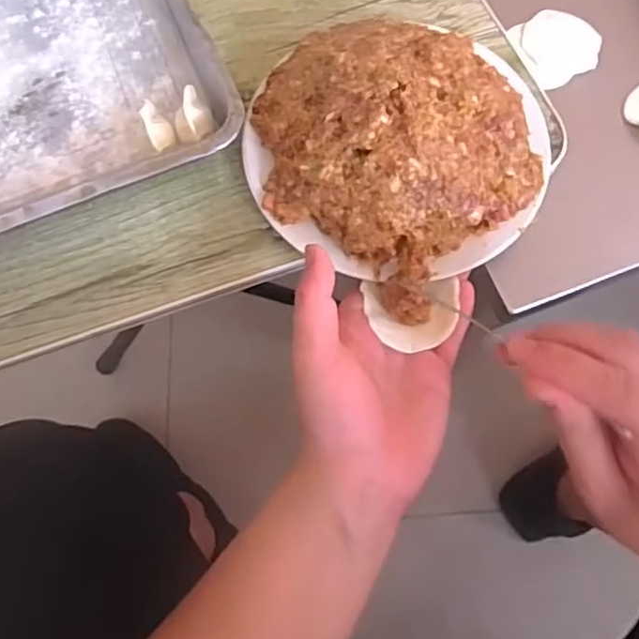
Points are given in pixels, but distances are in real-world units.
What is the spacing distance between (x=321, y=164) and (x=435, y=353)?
0.14 m

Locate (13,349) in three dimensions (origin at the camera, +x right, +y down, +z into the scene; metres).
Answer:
(-0.213, 0.018, 0.436)

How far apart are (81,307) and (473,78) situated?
315mm

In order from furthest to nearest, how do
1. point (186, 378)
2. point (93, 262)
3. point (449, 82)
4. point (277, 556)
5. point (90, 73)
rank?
point (186, 378) > point (90, 73) > point (93, 262) > point (449, 82) > point (277, 556)

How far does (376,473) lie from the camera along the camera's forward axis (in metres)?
0.35

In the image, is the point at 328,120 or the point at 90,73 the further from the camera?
the point at 90,73

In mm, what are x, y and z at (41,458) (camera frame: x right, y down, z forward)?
(-235, 112, 548)

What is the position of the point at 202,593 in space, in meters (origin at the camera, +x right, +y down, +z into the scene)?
(-0.064, 0.143, 0.368)

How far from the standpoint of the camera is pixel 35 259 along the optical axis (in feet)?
1.46

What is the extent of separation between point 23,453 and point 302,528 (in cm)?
29.8

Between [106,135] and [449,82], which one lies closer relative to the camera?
[449,82]

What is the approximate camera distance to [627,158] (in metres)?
0.60

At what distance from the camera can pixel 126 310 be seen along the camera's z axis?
438 mm

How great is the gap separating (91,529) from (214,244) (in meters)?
0.30

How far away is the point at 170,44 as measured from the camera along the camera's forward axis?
48.4 centimetres

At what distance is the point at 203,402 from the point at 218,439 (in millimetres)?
62

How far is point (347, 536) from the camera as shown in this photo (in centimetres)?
35.5

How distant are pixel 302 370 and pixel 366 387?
3.7cm

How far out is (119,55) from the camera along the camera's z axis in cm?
48.9

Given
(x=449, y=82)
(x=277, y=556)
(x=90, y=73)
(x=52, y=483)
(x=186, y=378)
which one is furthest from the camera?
(x=186, y=378)

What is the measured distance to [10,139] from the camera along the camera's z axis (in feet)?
1.54

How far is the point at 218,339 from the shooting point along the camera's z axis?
3.344 ft

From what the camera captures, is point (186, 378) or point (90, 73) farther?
point (186, 378)
